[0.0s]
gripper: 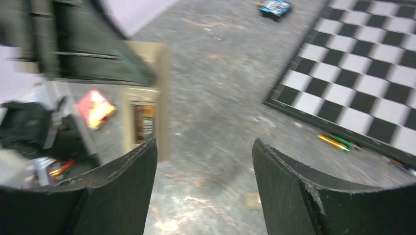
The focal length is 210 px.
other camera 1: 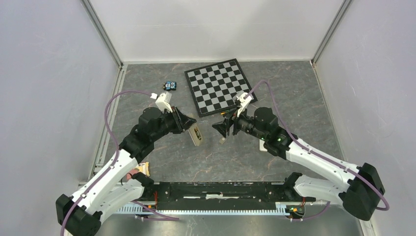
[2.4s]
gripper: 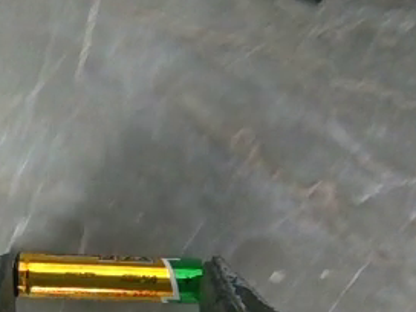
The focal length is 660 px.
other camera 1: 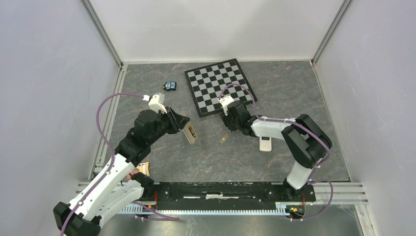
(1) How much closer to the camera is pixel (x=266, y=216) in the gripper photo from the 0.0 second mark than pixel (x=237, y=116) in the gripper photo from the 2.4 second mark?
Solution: 4.4 cm
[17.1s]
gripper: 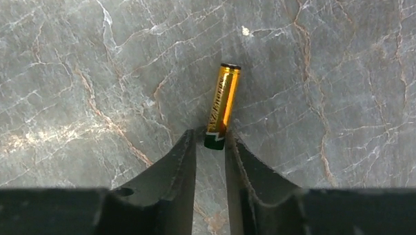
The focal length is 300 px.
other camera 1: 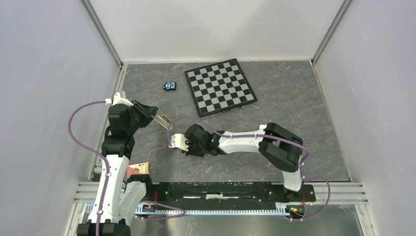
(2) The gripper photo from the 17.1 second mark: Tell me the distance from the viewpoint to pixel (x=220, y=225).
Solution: 17.2 cm
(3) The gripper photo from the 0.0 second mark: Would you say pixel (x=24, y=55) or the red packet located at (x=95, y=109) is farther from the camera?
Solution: the red packet located at (x=95, y=109)
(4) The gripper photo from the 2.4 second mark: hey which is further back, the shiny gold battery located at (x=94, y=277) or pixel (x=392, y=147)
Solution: pixel (x=392, y=147)
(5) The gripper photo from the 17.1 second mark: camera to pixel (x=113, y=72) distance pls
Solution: 14.0 cm
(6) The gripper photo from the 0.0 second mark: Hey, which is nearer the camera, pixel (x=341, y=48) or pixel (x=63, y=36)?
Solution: pixel (x=63, y=36)
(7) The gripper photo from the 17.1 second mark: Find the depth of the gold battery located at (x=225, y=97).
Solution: 14.6 cm
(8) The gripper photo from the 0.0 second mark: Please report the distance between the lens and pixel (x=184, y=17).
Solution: 58.5 cm
